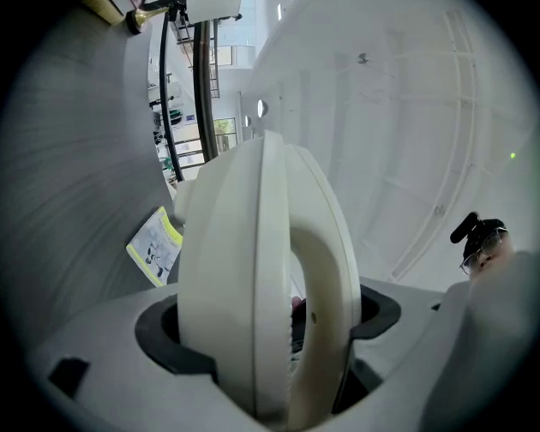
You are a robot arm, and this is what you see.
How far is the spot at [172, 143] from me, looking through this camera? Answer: 0.52 metres
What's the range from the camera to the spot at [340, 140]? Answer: 2.61 metres
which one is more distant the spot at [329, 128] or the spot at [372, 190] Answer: the spot at [329, 128]
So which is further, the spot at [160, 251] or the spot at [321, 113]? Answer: the spot at [321, 113]
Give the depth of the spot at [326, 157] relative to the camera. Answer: 3.19 metres
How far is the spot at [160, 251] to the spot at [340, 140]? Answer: 3.62 metres
